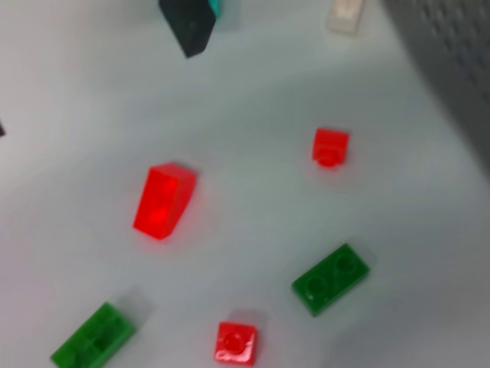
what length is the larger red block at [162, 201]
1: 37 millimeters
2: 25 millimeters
1
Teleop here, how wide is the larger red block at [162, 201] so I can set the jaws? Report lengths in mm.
23 millimeters
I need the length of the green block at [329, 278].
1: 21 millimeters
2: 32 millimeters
2
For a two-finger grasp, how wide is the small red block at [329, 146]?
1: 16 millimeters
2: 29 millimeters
1
